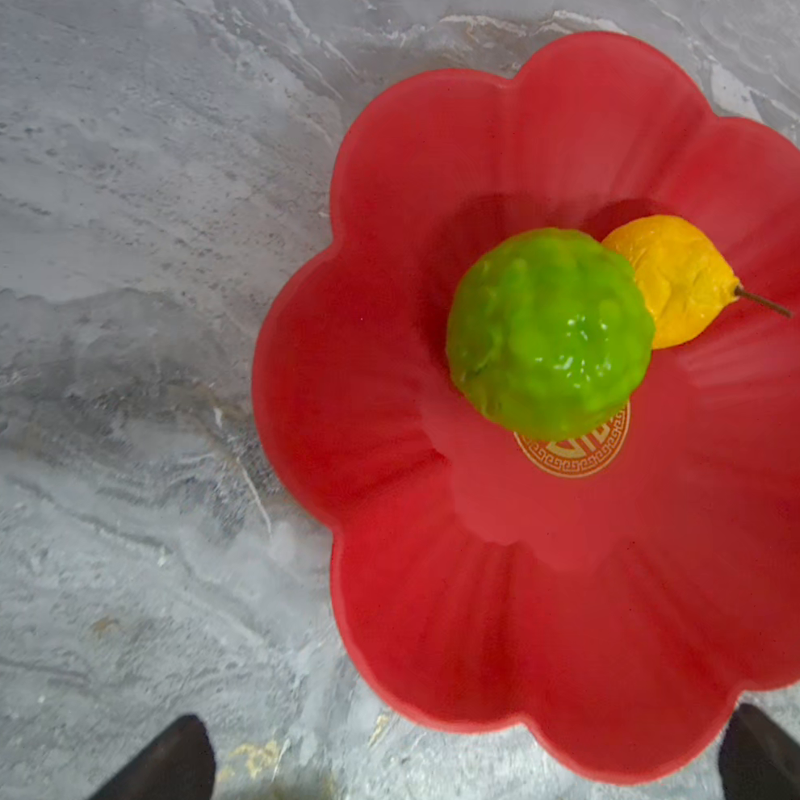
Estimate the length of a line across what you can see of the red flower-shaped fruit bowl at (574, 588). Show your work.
Actual size ≈ 24.5 cm
Edge pixels: (455, 69), (701, 749)
Size in pixels = √((701 − 455)² + (749 − 69)²) = 723 px
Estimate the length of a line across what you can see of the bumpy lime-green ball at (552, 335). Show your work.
Actual size ≈ 7.0 cm
Edge pixels: (462, 279), (635, 387)
Size in pixels = √((635 − 462)² + (387 − 279)²) = 204 px
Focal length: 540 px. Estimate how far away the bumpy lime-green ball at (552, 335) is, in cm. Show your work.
Distance = focal length × actual size ÷ size in pixels = 540 × 7.0 ÷ 204 = 18.5 cm
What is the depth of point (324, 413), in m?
0.186
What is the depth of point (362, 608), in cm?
17.5
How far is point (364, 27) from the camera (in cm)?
23.6
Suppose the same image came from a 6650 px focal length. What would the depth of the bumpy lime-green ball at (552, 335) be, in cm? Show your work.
Distance = focal length × actual size ÷ size in pixels = 6650 × 7.0 ÷ 204 = 228.2 cm
